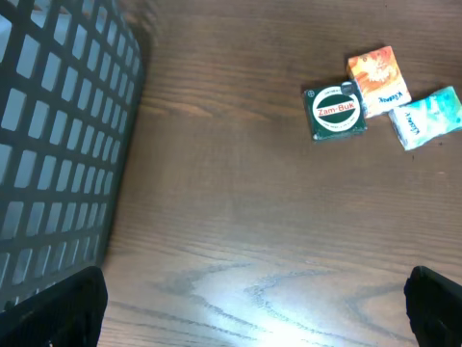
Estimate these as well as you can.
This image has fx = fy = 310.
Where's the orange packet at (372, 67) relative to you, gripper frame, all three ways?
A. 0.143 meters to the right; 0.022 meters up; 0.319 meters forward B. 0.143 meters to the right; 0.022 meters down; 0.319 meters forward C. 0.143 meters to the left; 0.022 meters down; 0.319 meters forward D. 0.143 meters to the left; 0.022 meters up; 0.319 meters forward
A. 0.143 meters to the right; 0.022 meters up; 0.319 meters forward
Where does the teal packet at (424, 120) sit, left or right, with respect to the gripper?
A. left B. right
B. right
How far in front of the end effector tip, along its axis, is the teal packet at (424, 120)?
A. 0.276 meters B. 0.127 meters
A. 0.276 meters
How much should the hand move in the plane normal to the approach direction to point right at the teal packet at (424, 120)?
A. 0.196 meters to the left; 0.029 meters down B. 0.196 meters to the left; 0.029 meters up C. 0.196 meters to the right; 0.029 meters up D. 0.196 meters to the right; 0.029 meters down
D. 0.196 meters to the right; 0.029 meters down
